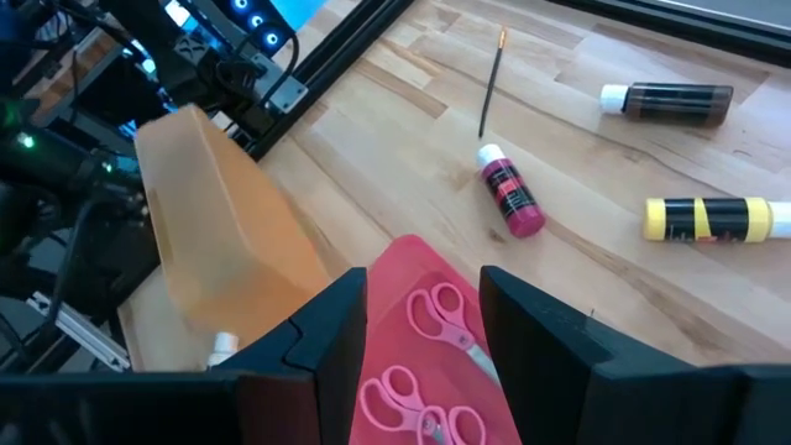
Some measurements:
- Which horizontal direction in the image must a gripper holding the yellow bottle seen at <705, 220> go to deliver it to the pink bottle seen at <525, 220>, left or right? Format: JSON
- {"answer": "left"}
- If the gripper moved a little to the right in this view, would it get closer to the yellow bottle seen at <705, 220>? Format: JSON
- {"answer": "yes"}
- If the gripper and the pink bottle seen at <525, 220> were listed in the camera's left-to-right order, would the pink bottle seen at <525, 220> come last? Format: JSON
- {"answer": "yes"}
